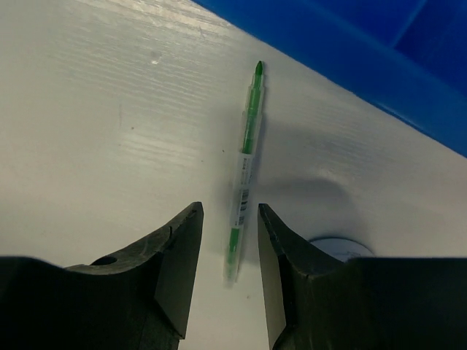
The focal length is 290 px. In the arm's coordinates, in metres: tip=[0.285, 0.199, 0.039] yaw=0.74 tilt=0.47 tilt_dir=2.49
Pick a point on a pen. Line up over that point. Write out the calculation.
Pen: at (252, 114)
Where the gripper would land: (233, 190)
Offset right in the image ≈ 0.011 m
Offset up in the image ≈ 0.046 m
Image right, in the arm's axes = (cos(yaw), sin(yaw)) = (cos(0.74), sin(0.74)) = (0.738, 0.674)
Image up, in the arm's axes = (-sin(yaw), cos(yaw)) = (-0.674, 0.738)
Move = offset right · image right + offset up · image up = 0.011 · (0.738, 0.674) + 0.046 · (-0.674, 0.738) = (-0.023, 0.041) m
New position = tip + move = (0.285, 0.199) + (-0.023, 0.041) = (0.262, 0.240) m
Length of the move = √((-0.023)² + 0.041²) = 0.047 m
Lined up before moving (within 0.02 m)? 0.047 ≥ 0.02, so no
